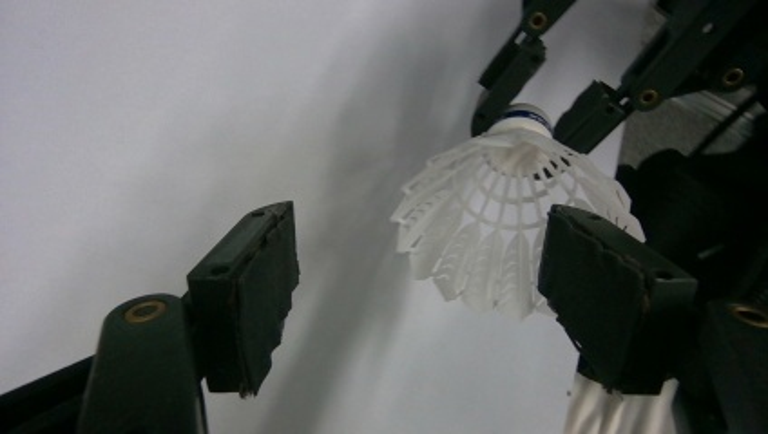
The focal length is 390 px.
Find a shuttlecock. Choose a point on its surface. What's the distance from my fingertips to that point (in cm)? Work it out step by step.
Where the fingertips would meet: pixel (419, 224), depth ≈ 11.2 cm
Shuttlecock: pixel (493, 232), depth ≈ 14.6 cm
Forward = object depth − fingertip depth = 14.6 − 11.2 = 3.4 cm
Right of the fingertips ≈ 3.1 cm
Down from the fingertips ≈ 0.4 cm
Distance = √(forward² + right² + down²) = √(3.4² + 3.1² + 0.4²) = 4.6 cm
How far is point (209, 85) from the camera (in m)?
0.211
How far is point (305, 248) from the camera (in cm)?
19.6
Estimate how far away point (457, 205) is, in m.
0.143
